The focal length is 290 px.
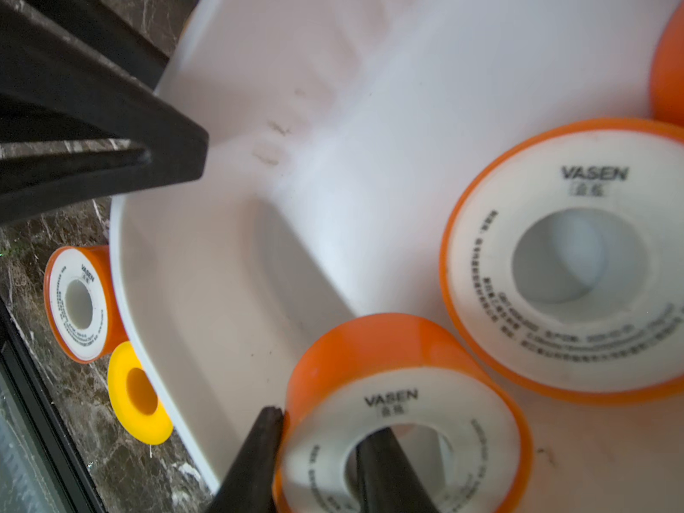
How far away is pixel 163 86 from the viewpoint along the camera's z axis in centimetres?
7.8

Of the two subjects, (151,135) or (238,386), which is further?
(238,386)

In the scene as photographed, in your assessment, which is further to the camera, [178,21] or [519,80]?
[178,21]

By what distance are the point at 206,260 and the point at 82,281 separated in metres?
0.124

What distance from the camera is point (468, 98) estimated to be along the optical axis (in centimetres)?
11.0

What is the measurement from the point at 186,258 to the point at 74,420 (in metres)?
0.247

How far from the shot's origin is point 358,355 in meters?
0.079

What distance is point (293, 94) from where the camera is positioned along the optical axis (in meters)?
0.108

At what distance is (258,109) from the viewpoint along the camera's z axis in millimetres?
101

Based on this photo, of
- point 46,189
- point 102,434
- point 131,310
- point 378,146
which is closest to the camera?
point 46,189

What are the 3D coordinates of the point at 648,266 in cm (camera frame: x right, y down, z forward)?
(8.0, 0.3, 8.3)

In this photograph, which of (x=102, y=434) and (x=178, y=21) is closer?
(x=178, y=21)

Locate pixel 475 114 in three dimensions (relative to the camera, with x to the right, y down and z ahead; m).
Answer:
(0.048, -0.049, 0.110)

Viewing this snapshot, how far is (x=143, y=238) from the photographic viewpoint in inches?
3.83

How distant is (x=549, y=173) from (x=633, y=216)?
22mm

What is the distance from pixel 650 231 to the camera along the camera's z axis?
0.082 metres

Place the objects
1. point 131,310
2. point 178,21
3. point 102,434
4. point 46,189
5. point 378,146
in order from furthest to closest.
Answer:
point 102,434, point 178,21, point 378,146, point 131,310, point 46,189

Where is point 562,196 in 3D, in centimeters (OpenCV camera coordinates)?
(6.1, -1.6, 8.6)

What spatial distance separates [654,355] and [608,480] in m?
0.060

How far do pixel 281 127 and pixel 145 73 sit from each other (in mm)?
49

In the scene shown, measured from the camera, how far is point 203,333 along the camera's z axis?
0.109 metres

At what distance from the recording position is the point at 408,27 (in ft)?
0.372

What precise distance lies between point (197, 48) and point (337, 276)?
0.093 meters
